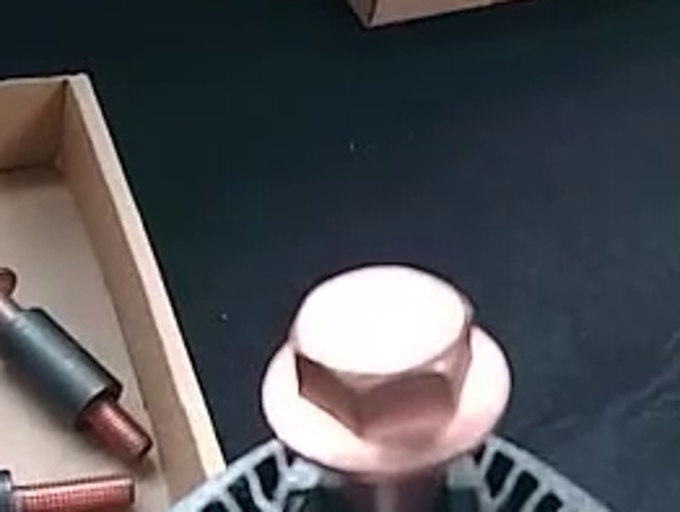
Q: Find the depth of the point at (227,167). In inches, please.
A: approximately 18in
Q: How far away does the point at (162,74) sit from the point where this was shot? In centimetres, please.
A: approximately 47cm
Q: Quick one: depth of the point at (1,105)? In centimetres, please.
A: approximately 42cm
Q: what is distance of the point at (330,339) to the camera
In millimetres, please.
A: approximately 107mm
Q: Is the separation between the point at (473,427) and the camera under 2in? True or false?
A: false
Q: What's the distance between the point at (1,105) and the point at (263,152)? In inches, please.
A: approximately 4in
